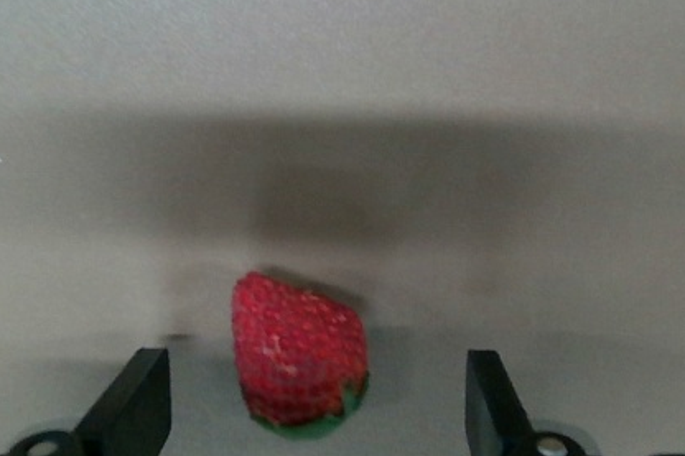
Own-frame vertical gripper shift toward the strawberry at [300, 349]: up
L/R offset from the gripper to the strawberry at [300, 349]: 2 mm to the left
